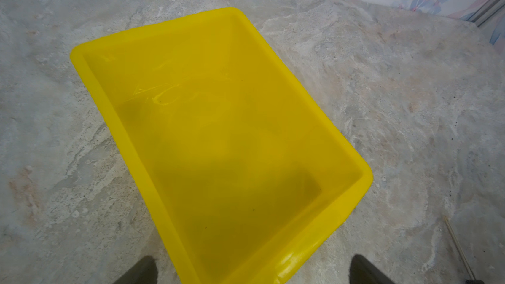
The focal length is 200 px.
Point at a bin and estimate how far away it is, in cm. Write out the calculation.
Pixel: (78, 57)
Endpoints: (173, 19), (297, 270)
Apparent size = sqrt((297 - 173)^2 + (270 - 19)^2) = 280 px
Physical size ≈ 25.0 cm
Distance from the camera = focal length * physical size / apparent size = 200 * 25.0 / 280 = 17.9 cm
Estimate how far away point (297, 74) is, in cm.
32.9
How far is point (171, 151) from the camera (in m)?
0.230
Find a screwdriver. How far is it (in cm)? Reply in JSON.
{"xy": [460, 248], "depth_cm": 26.3}
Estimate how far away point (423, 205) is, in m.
0.281
